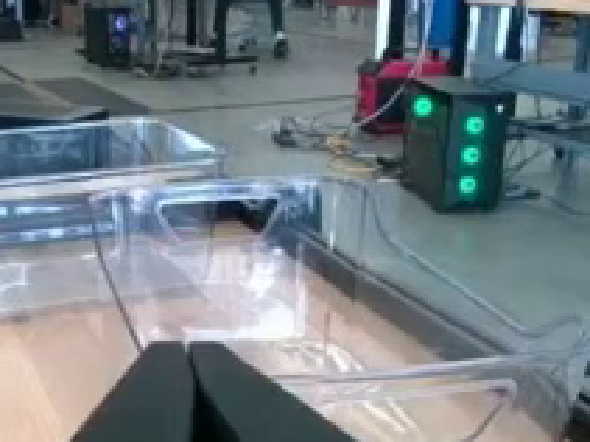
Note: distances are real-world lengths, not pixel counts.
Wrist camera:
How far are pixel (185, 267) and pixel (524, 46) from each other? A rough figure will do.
3.67 m
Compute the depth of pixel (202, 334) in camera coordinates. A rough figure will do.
0.59 m
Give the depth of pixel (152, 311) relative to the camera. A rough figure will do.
0.62 m
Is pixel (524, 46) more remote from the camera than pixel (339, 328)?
yes
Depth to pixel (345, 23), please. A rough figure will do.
5.57 m
